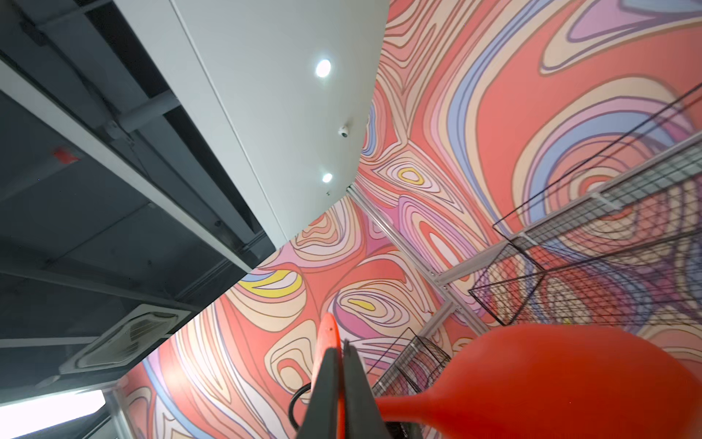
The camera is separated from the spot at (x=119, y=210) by 243.8 cm.
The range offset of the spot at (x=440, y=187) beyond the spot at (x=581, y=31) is 35.9 cm.
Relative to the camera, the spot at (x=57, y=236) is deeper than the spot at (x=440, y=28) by 176.5 cm.
